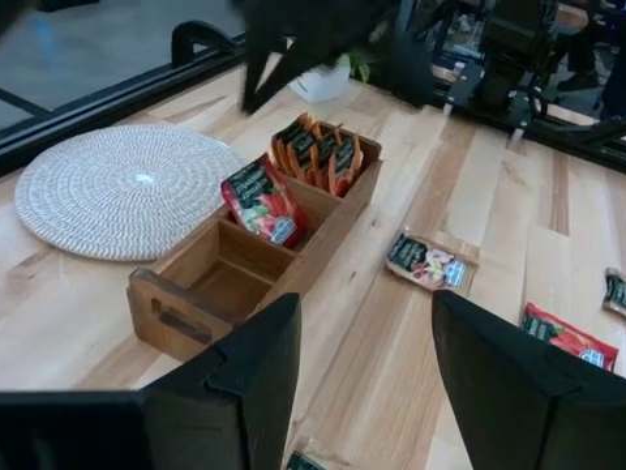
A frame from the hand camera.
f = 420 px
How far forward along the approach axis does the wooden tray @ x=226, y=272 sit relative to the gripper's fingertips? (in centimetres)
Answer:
Roughly 19.5 centimetres.
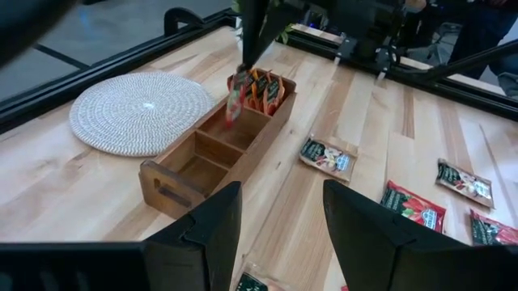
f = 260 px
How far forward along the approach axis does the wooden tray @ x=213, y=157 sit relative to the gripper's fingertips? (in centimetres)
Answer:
Roughly 19.8 centimetres.
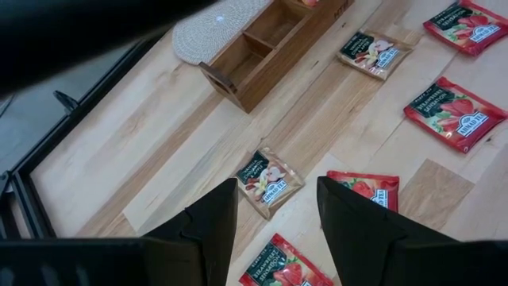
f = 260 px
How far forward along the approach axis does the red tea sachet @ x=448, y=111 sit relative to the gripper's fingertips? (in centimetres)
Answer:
Roughly 18.0 centimetres.
